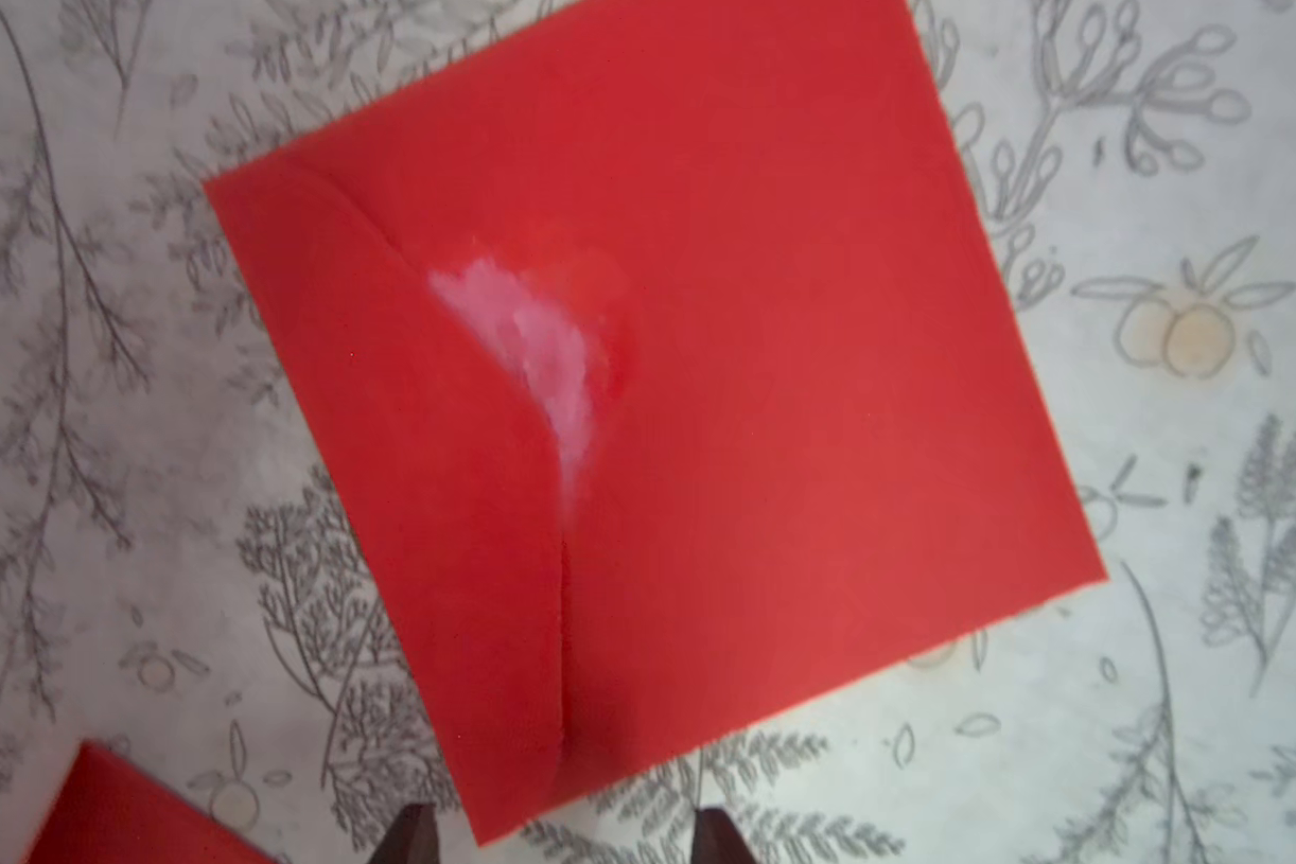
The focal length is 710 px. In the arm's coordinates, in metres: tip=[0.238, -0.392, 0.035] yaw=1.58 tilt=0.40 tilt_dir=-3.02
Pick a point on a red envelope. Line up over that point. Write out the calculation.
Red envelope: pixel (624, 283)
Spot straight below the gripper: (588, 744)
Gap right in the picture ≈ 0.006 m
Gap up in the picture ≈ 0.070 m
Picture right, in the arm's axes = (cos(yaw), sin(yaw)) = (cos(1.58), sin(1.58)) = (-0.009, 1.000)
Picture up, in the arm's axes = (-sin(yaw), cos(yaw)) = (-1.000, -0.009)
Move = gap right · picture right + gap up · picture up = 0.006 · (-0.009, 1.000) + 0.070 · (-1.000, -0.009) = (-0.070, 0.005) m
Target = tip + move = (0.238, -0.392) + (-0.070, 0.005) = (0.168, -0.387) m
Distance to move = √((-0.070)² + 0.005²) = 0.070 m
Lined up to begin with (within 0.02 m)? 0.070 ≥ 0.02, so no
